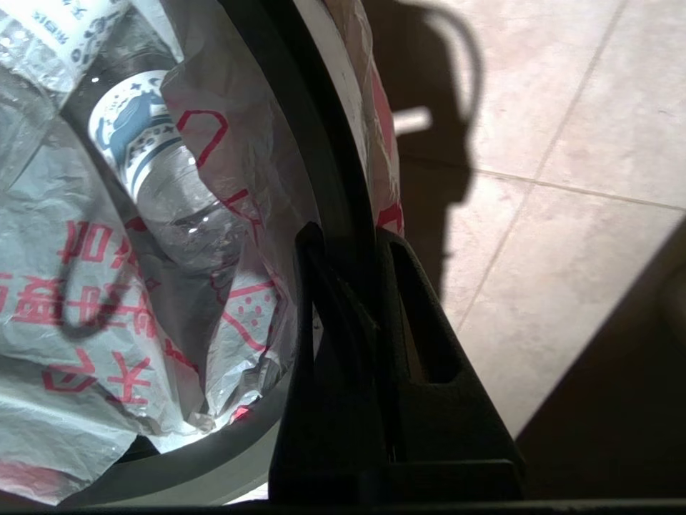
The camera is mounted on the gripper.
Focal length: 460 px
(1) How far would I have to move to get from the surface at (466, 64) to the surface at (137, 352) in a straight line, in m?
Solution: about 0.325 meters
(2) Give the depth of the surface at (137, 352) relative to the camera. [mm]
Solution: about 179 millimeters
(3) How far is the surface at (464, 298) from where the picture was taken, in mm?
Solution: about 522 millimeters
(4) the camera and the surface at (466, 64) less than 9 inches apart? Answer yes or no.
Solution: no
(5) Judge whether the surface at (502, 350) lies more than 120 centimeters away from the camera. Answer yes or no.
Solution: no
